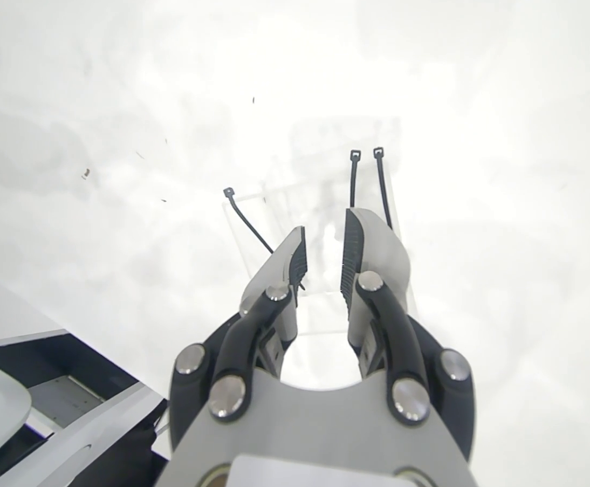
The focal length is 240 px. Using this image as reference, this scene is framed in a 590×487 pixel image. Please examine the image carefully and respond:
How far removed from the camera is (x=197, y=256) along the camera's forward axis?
21.8 centimetres

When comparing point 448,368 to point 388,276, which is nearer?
point 448,368

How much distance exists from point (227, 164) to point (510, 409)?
27.8 cm

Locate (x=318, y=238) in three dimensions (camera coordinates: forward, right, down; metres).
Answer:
(0.175, 0.019, -0.005)

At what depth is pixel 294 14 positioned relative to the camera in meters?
0.129

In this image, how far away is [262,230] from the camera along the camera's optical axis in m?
0.187

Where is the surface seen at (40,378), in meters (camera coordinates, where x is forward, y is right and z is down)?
(0.603, -0.540, 0.285)

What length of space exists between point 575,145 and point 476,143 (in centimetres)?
4.7

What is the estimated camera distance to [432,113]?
123mm

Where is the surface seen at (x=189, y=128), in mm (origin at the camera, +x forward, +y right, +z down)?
(176, -74, -83)

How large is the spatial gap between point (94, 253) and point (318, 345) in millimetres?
231

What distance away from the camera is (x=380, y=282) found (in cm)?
8.4

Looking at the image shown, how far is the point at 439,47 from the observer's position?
11.2 cm

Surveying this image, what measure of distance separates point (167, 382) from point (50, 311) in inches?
6.25

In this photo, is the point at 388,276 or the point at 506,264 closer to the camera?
the point at 388,276

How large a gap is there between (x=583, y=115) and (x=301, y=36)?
0.155 m

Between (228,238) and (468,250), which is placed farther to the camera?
(228,238)

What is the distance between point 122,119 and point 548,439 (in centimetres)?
40.1

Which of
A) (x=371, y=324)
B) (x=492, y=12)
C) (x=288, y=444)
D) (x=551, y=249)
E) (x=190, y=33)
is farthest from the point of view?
(x=190, y=33)

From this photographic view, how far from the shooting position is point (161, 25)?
156 mm

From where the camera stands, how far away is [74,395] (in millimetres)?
610

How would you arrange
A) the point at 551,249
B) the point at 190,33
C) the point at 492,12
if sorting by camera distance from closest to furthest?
the point at 492,12 → the point at 551,249 → the point at 190,33

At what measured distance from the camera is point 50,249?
27.4cm
